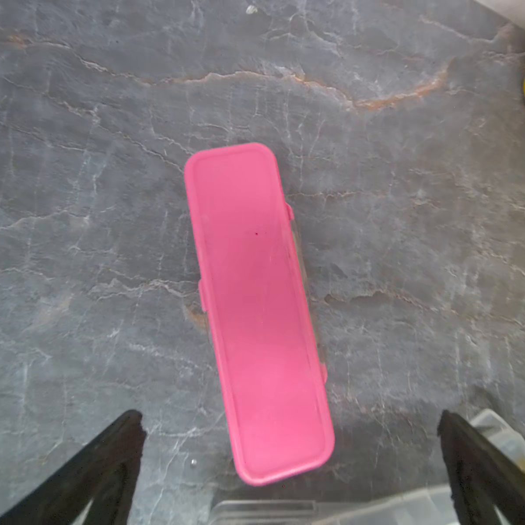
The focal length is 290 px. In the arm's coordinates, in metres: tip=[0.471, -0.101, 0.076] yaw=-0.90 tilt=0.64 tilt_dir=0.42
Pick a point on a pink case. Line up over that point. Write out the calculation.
Pink case: at (253, 298)
Where the gripper would land: (274, 388)
Error right in the picture ≈ -0.010 m
Error up in the picture ≈ 0.040 m
Picture right, in the arm's axes = (cos(yaw), sin(yaw)) = (cos(-0.90), sin(-0.90)) = (0.622, -0.783)
Picture up, in the arm's axes = (-sin(yaw), cos(yaw)) = (0.783, 0.622)
Move = error right × picture right + error up × picture up = -0.010 × (0.622, -0.783) + 0.040 × (0.783, 0.622) = (0.025, 0.033) m
Target = tip + move = (0.471, -0.101) + (0.025, 0.033) = (0.496, -0.068) m
Distance to move = √(0.025² + 0.033²) = 0.041 m
Lined up before the move (within 0.02 m)? 0.041 ≥ 0.02, so no
